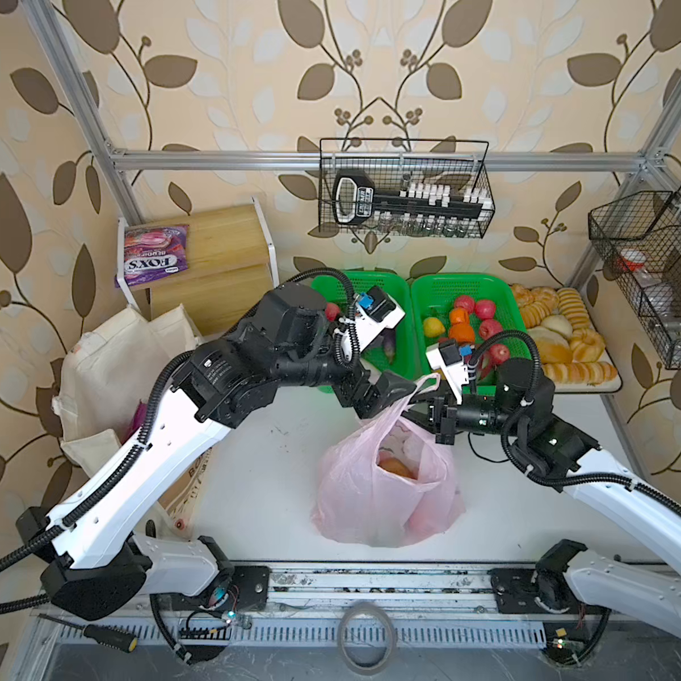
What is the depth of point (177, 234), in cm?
84.7
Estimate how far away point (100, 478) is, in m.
0.401
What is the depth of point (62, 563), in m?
0.375
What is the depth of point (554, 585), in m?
0.650
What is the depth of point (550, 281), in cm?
122.1
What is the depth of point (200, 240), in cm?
87.4
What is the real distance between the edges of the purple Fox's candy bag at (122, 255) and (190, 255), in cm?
12.6
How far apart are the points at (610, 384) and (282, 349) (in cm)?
92.6
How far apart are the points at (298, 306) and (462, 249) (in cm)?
82.9
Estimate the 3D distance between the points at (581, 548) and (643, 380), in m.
0.512
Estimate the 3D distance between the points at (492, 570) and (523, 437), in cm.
37.8
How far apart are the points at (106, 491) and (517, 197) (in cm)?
102.0
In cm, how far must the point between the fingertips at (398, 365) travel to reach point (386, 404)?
7.4
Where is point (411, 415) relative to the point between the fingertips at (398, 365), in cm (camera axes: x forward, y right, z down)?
6.9, 2.9, 8.3
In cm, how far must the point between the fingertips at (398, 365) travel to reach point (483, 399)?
14.8
